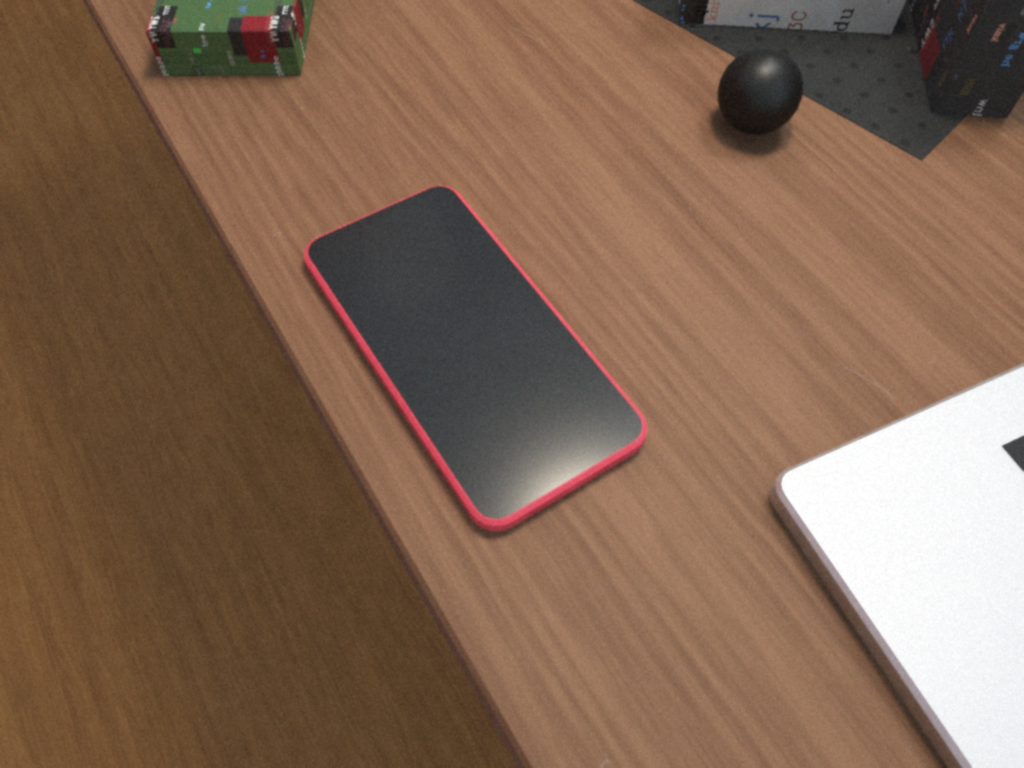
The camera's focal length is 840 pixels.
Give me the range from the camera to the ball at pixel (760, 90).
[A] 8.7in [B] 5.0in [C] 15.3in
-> C
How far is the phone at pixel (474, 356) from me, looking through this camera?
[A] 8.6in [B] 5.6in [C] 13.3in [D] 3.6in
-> C
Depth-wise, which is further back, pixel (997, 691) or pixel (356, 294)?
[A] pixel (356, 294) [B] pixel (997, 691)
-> A
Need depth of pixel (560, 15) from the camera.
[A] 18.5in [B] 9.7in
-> A
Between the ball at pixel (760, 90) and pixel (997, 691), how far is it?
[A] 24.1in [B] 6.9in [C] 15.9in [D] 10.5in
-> D
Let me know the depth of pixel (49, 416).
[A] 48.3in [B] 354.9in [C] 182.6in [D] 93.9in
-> A
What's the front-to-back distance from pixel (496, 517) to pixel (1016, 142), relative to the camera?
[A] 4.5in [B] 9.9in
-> A
